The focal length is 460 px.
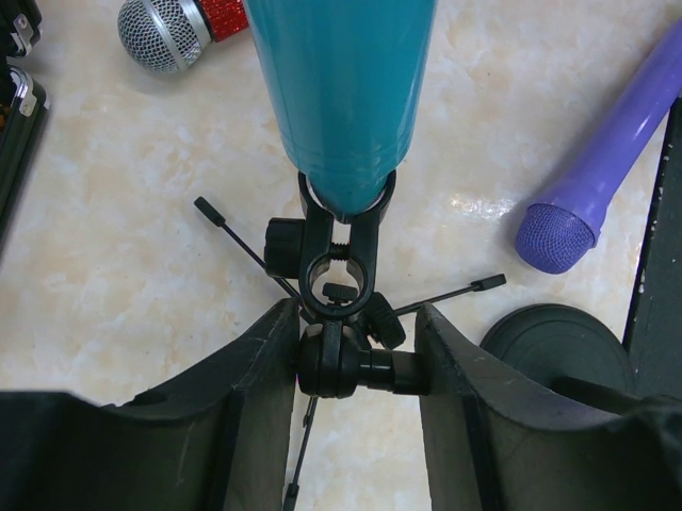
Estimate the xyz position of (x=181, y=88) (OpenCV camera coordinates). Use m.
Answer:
(-0.112, -0.118, 0.326)

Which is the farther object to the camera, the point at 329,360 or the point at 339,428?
the point at 339,428

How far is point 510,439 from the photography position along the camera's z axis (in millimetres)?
43

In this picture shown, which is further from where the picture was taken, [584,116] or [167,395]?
[584,116]

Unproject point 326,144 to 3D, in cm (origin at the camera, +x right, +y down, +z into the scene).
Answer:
(-0.3, -2.3, 9.5)

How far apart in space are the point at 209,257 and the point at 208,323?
0.146ft

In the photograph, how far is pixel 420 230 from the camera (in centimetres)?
32.3

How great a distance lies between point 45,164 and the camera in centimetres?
31.7

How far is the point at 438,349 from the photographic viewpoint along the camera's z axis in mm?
106

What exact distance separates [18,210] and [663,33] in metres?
0.490

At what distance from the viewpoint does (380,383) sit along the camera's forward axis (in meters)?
0.125

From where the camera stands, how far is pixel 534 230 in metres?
0.291

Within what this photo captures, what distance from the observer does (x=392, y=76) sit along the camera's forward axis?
0.266ft

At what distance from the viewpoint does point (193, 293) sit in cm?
31.2

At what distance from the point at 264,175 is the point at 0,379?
0.711ft

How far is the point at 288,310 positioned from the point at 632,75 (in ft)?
1.150

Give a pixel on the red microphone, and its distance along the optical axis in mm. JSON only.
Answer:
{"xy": [181, 26], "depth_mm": 286}

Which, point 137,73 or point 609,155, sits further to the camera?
point 137,73

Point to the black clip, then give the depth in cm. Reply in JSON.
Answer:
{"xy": [341, 256], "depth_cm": 13.4}
